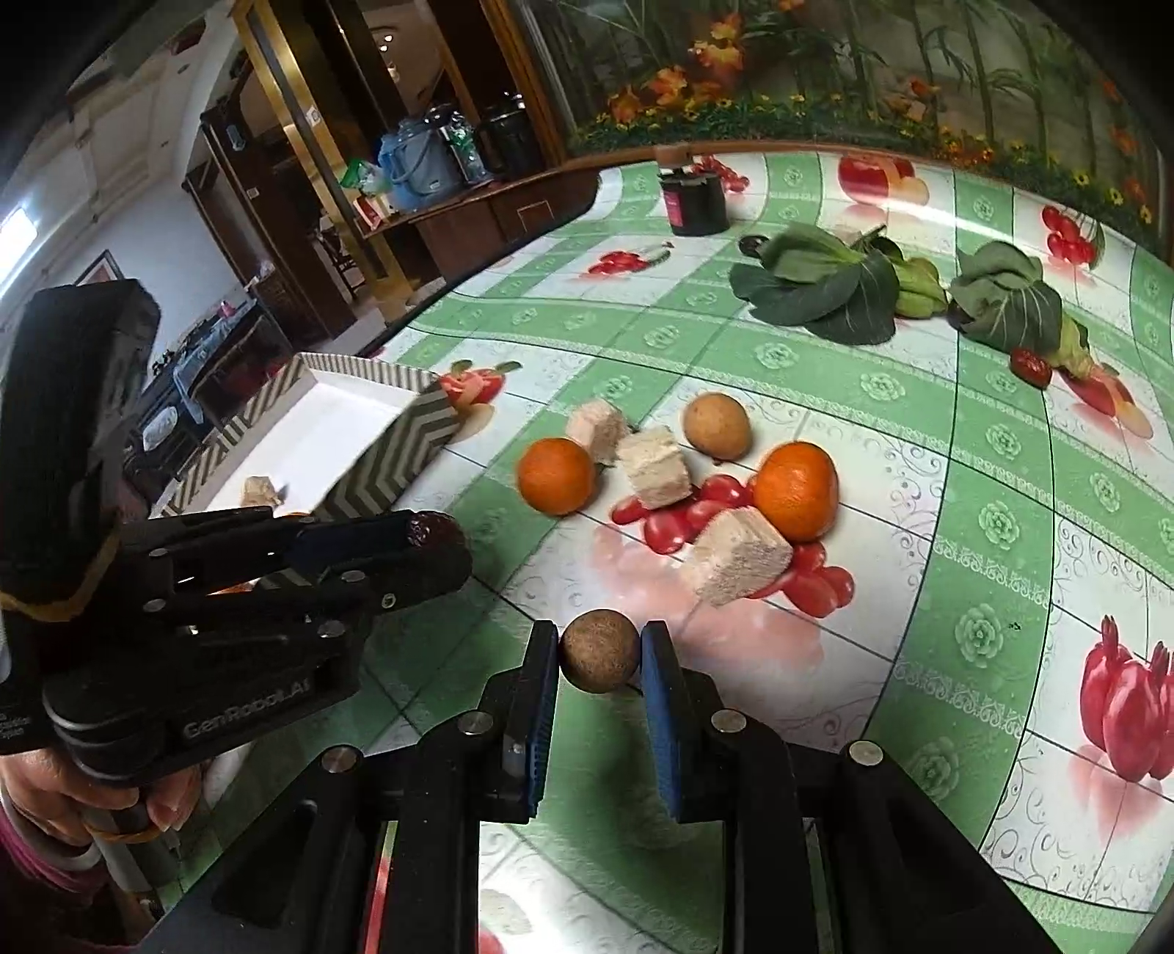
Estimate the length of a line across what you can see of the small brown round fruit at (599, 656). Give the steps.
Real size ≈ 2.2 cm
Edge pixels: (599, 609), (599, 693)
Size in the image = 693 - 609 = 84 px
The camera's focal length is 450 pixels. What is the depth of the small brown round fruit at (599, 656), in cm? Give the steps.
Depth = focal length * real size / size in the image = 450 * 2.2 / 84 = 11.8 cm
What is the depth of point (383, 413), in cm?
27.8
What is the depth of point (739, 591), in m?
0.138
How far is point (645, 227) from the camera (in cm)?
38.9
